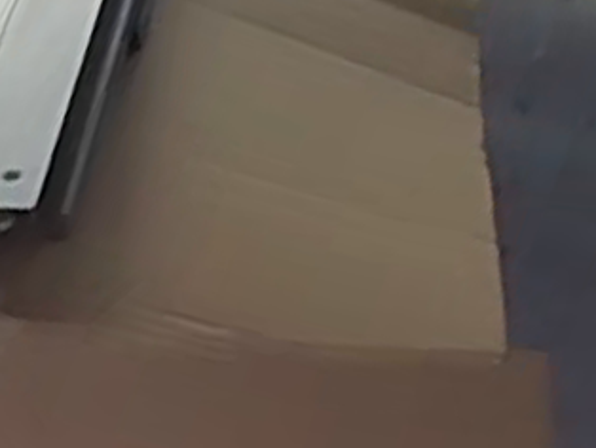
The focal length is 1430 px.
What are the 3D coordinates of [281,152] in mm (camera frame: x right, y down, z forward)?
(-14, -60, 1212)

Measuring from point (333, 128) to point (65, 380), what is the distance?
560 mm

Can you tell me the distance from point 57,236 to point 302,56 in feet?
1.288

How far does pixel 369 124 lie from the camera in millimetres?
1228

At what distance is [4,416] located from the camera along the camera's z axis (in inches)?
27.36

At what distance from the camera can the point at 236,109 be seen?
117.2 cm

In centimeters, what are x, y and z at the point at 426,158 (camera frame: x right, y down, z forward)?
(11.6, -5.9, 128.8)

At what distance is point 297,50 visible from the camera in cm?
116.1

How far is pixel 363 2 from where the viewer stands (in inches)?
49.79

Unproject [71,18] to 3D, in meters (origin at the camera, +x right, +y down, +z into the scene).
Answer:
(-0.152, -0.138, 0.965)

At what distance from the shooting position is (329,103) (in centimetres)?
119.3

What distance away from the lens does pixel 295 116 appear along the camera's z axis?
1189 millimetres

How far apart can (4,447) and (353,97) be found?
57.5 centimetres

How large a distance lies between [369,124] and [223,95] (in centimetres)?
14.0

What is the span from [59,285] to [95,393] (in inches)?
6.45

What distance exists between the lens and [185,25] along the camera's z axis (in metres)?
1.123

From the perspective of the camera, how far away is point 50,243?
2.718ft
